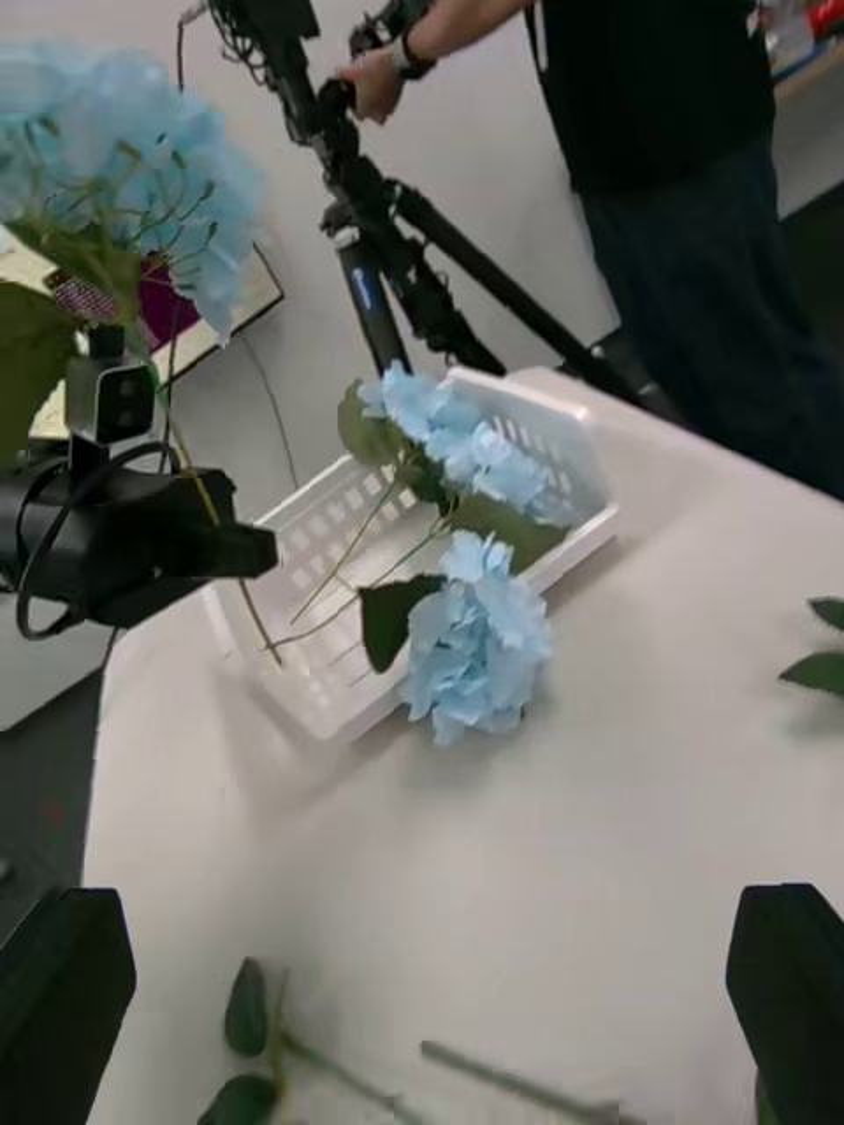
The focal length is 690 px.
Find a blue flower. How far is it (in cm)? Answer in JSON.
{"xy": [482, 645], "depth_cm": 50.2}
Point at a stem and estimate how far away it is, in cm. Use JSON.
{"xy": [343, 1080], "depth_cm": 40.0}
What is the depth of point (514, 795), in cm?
48.4
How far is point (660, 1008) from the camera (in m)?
0.352
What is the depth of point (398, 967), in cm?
43.4
